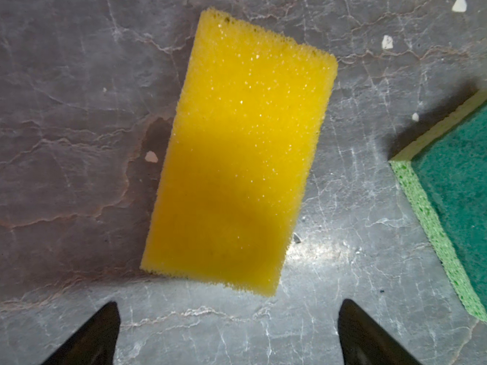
For someone standing across from the camera and looking straight back at it, is the yellow sponge at 259,81 to the right or left of the dark green sponge at 478,177? Return JSON.
Answer:
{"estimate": "right"}
To crop the yellow sponge at 259,81 out of this picture while leaving the dark green sponge at 478,177 in, which edge, right or left, should the crop come from? Return JSON.
Answer:
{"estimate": "left"}
Which of the dark green sponge at 478,177 or the yellow sponge at 259,81 sits with a smaller gap to the image's upper border? Return JSON.
Answer:
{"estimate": "the yellow sponge"}
